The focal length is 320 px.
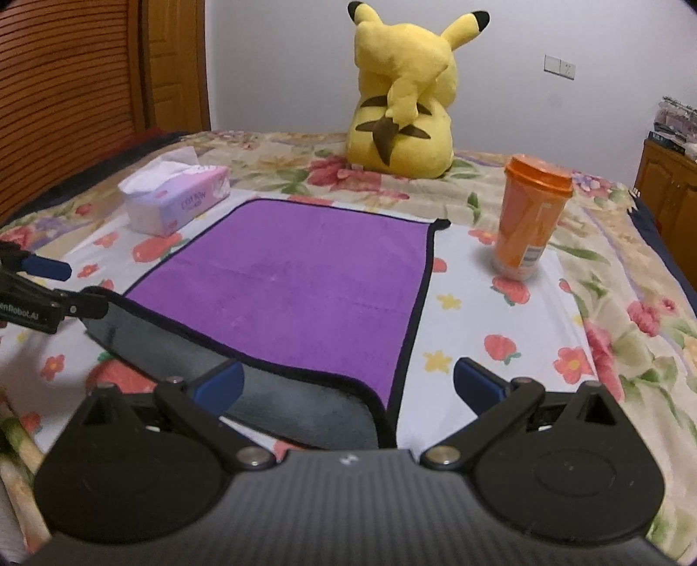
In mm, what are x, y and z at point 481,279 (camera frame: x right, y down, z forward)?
(146, -8, 342)

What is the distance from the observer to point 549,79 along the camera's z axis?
1099 mm

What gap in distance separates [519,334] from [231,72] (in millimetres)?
2008

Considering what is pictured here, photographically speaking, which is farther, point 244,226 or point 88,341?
point 244,226

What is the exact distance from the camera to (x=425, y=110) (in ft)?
1.932

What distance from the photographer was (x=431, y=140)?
1.964 ft

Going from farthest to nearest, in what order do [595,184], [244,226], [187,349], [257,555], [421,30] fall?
[595,184], [421,30], [244,226], [187,349], [257,555]

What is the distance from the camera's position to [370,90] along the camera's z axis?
1.962 ft

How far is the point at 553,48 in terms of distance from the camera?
990mm

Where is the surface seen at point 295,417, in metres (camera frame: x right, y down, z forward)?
(-0.035, 0.083, 0.189)

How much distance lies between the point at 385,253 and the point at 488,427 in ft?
1.011

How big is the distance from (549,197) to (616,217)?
0.561 meters

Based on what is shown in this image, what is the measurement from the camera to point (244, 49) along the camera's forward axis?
4.633 ft

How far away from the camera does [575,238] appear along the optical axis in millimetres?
475

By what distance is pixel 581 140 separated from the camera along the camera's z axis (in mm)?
1210

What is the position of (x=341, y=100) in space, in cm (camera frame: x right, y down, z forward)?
(-5.1, -97.4, 149.9)

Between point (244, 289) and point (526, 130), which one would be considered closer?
point (244, 289)

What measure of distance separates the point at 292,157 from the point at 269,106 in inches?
44.26

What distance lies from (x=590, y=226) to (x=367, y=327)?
22.78 inches

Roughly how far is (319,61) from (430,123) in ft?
3.923

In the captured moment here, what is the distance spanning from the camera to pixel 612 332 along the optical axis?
292mm

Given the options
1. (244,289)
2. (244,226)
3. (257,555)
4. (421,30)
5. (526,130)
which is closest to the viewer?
(257,555)

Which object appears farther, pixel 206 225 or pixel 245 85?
pixel 245 85
